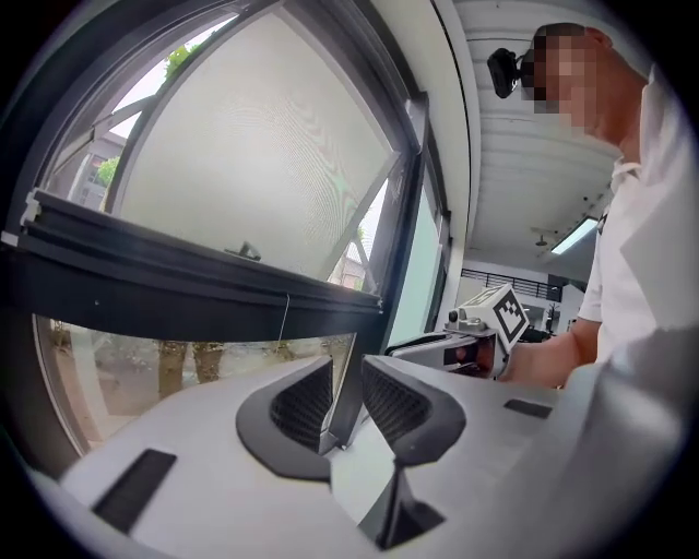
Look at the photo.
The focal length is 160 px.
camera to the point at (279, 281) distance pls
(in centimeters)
About 25.7cm.

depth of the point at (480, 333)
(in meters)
About 0.158m.

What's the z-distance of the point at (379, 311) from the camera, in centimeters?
About 60.3cm.

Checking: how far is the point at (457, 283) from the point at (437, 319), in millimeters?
About 741mm.

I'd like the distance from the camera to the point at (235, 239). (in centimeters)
About 45.1cm.

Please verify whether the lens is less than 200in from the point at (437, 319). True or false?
True.

